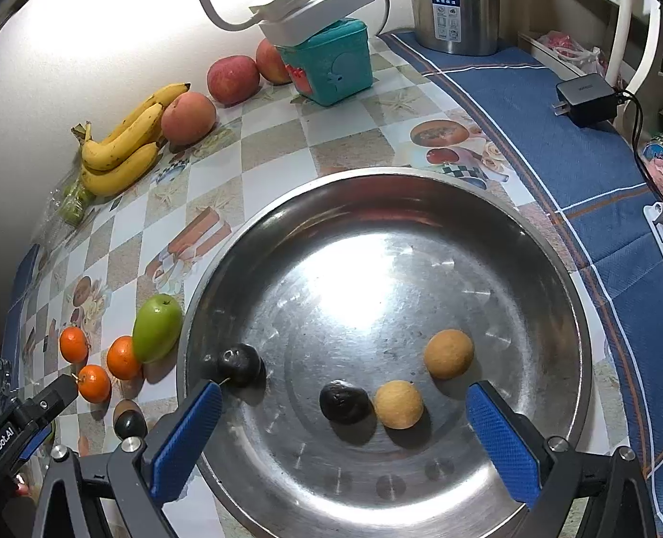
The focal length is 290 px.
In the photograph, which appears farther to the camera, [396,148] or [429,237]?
[396,148]

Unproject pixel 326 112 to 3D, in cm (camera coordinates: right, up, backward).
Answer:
(-0.7, 16.7, -27.8)

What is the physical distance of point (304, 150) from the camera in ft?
0.83

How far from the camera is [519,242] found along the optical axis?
144 mm

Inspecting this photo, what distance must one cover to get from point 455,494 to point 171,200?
358mm

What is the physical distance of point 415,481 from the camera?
0.12 m

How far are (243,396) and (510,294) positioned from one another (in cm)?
18.1

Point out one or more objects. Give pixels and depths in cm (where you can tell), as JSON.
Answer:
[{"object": "steel kettle", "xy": [457, 10]}, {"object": "charger", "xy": [585, 99]}, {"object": "steel bowl", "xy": [508, 239], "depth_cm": 14.9}, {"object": "teal box", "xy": [329, 65], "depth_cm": 23.9}]

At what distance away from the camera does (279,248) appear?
19.8 cm

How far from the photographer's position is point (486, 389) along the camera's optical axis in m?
0.09

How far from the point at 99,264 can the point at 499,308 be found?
41.8 cm

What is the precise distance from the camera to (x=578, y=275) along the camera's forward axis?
0.15m

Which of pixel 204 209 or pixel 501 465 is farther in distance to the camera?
pixel 204 209

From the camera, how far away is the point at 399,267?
0.18 metres

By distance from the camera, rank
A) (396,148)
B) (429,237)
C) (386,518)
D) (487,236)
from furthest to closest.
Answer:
(396,148) → (429,237) → (487,236) → (386,518)

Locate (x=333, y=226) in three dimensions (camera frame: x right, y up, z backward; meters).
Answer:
(0.002, 0.029, -0.199)

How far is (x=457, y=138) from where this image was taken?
0.22 m

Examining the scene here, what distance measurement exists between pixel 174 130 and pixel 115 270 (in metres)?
0.18
